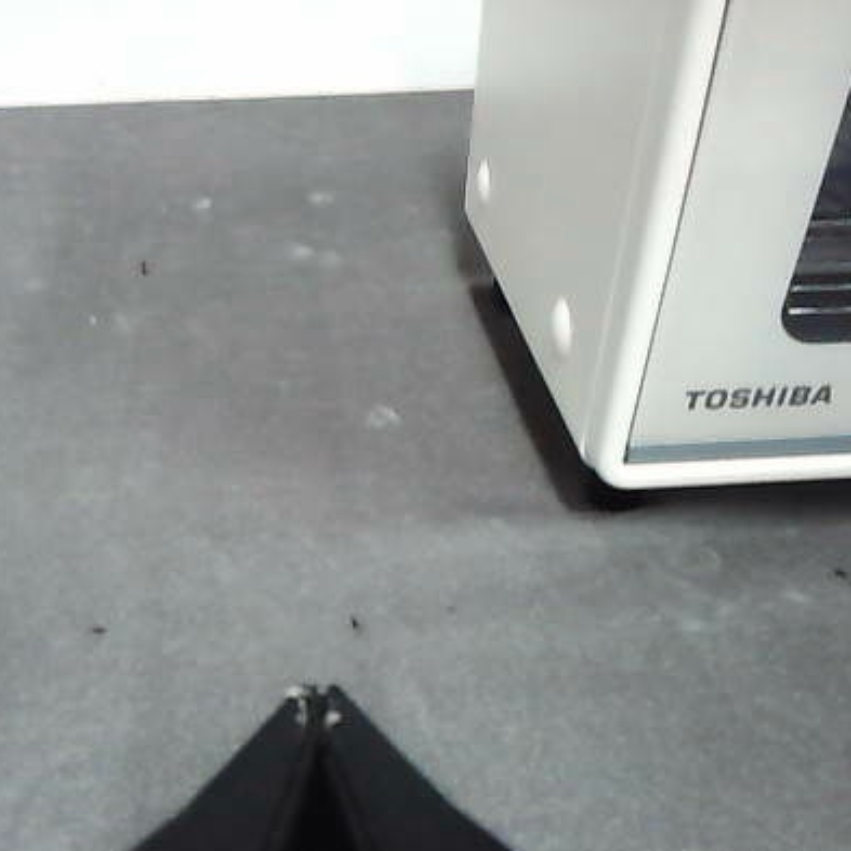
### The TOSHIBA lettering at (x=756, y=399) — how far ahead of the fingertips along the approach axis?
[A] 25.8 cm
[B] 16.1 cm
B

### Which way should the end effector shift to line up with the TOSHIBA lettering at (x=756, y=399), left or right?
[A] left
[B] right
B

